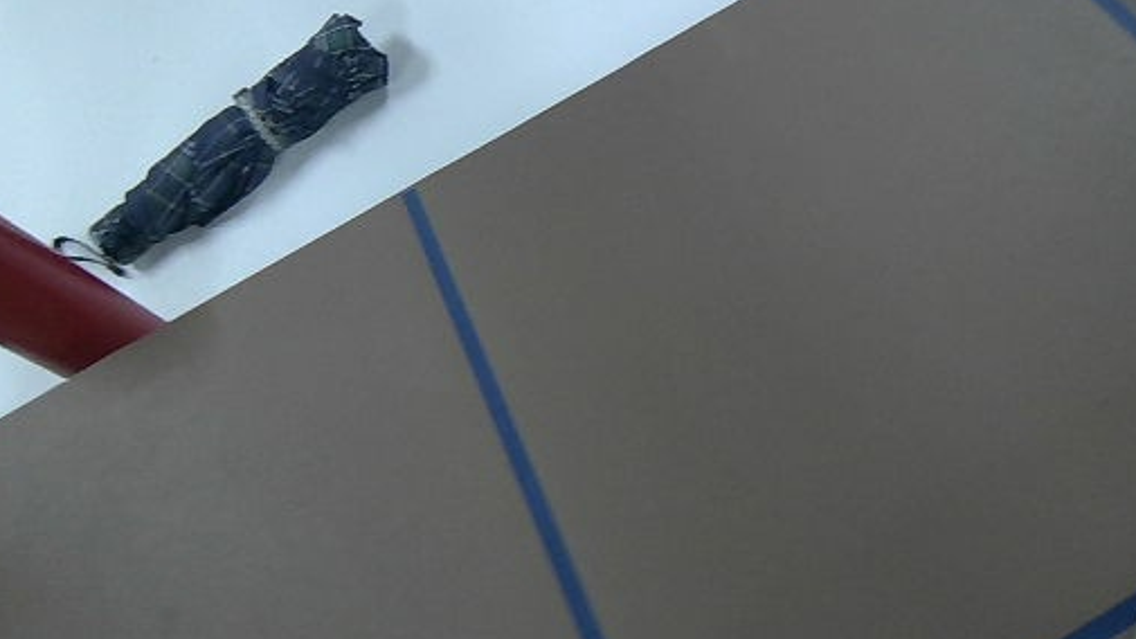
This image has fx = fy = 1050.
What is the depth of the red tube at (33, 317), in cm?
60.6
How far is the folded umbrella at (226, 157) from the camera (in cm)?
79.4
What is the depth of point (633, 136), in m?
0.623
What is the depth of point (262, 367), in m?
0.604
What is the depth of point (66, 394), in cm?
62.9
